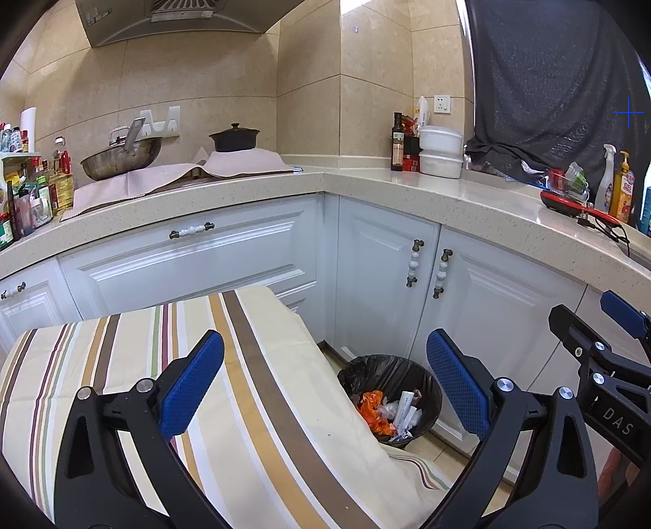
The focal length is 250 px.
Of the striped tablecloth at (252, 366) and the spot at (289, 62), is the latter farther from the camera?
Yes.
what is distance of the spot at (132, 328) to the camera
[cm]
38.7 centimeters.
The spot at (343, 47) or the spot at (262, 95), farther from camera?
The spot at (262, 95).
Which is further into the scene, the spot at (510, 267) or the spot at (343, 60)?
The spot at (343, 60).
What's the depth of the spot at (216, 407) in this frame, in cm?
27.0 centimeters.
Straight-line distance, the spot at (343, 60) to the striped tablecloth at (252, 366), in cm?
97.5 centimeters.
